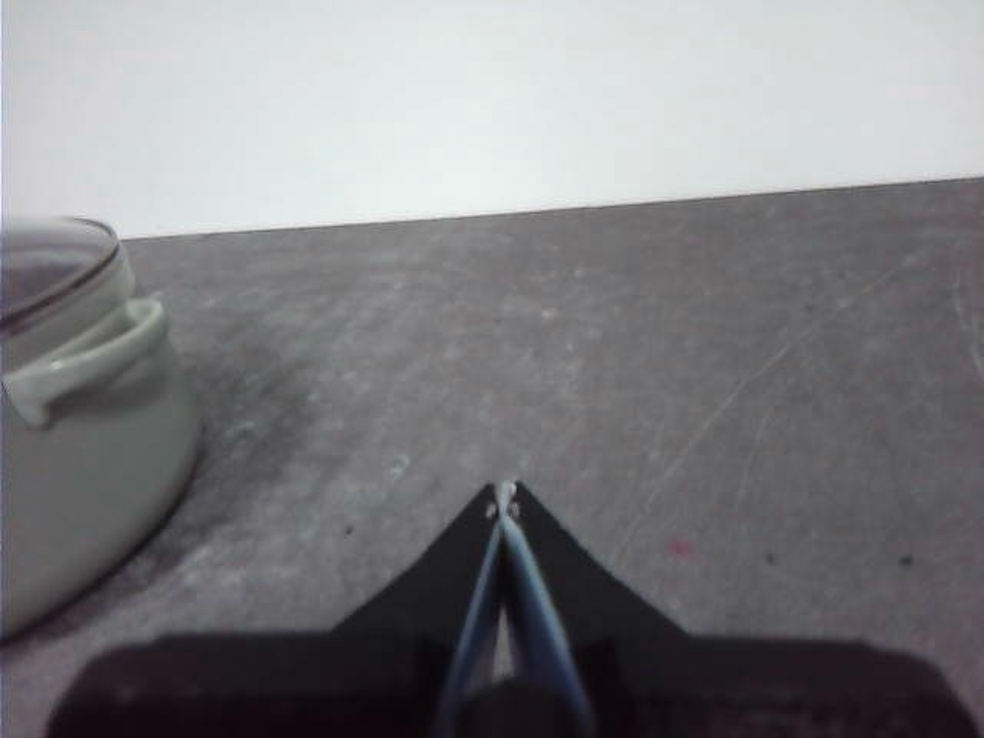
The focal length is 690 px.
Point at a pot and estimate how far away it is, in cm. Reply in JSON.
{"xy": [79, 431], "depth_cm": 29.3}
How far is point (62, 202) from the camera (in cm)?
89.8
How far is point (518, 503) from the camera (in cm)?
12.5
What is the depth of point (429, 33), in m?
0.711
